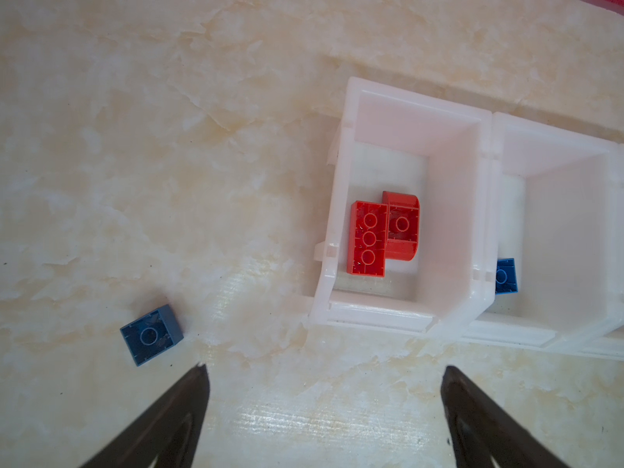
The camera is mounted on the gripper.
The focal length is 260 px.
Operator: So which is further, the loose blue lego at pixel (151, 335) or pixel (312, 35)? Reply in plain English.
Robot: My answer is pixel (312, 35).
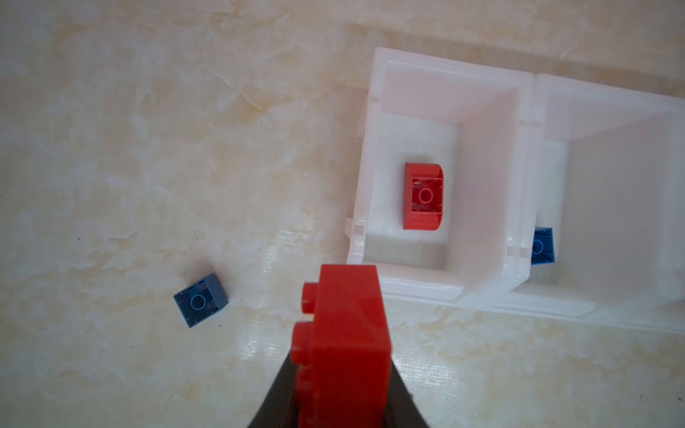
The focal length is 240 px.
Operator: So which is further, the red studded brick at pixel (343, 334) or pixel (387, 160)? Reply in plain English.
Robot: My answer is pixel (387, 160).
